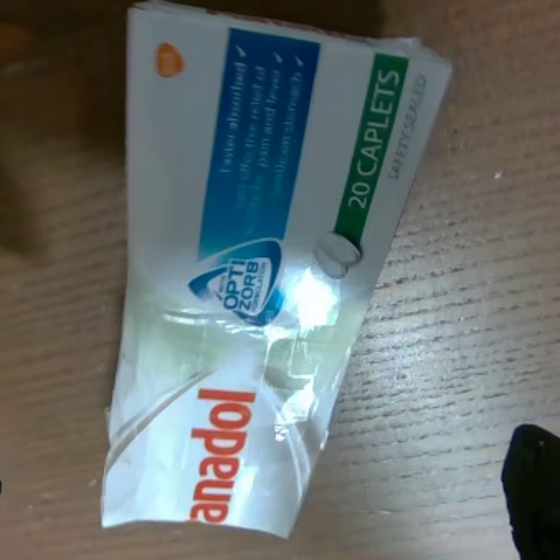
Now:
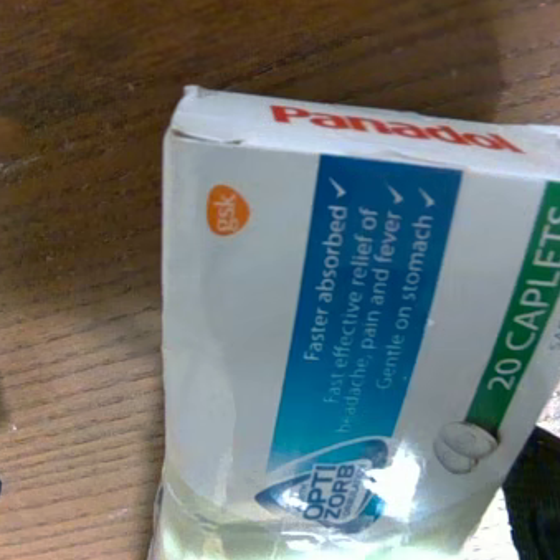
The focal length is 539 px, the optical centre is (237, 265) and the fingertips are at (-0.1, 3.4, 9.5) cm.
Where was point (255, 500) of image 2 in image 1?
[188, 287]
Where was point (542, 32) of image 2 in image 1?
out of view
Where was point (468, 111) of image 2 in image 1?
[356, 32]
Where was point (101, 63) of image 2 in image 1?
out of view
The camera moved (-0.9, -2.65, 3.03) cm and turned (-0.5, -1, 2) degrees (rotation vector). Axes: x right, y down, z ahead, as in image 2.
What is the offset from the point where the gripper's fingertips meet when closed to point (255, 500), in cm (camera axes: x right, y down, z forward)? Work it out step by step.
Match in image 1: (188, 287)
Lens distortion: small
Without the rotation = (188, 287) rotated by (0.5, 1, -2) degrees = (198, 284)
Shift in y = 284 - 500 = -216 px
Pixels from centre = 284 - 265 = 19 px
Depth = (focal length * move down - pixels from centre * move ahead) / shift = (539 * (-2.65) - 19 * 3.03) / (-216) = (-1428.35 - 57.57) / (-216) = -1485.92 / (-216) = 6.9 cm
Right of the camera = (x - centre x) * depth / focal length = (255 - 237) * 6.9 / 539 = 0.2 cm
Down from the camera = (y - centre y) * depth / focal length = (500 - 265) * 6.9 / 539 = 3.0 cm
From the fingertips = (right, down, depth) - fingertips = (0.2, 3.0, 6.9) - (-0.1, 3.4, 9.5) = (0.3, -0.4, -2.6) cm
Is that point where the fingertips would close? maybe
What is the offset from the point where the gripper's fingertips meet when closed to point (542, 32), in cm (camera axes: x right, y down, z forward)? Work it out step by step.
Match in image 1: out of view, so can't triangulate
Depth ≈ 7.5 cm
Right of the camera = (x - centre x) * depth / focal length = (542 - 237) * 7.5 / 539 = 4.2 cm
Down from the camera = (y - centre y) * depth / focal length = (32 - 265) * 7.5 / 539 = -3.2 cm
From the fingertips = (right, down, depth) - fingertips = (4.2, -3.2, 7.5) - (-0.1, 3.4, 9.5) = (4.3, -6.6, -2.0) cm
Is that point where the fingertips would close? no
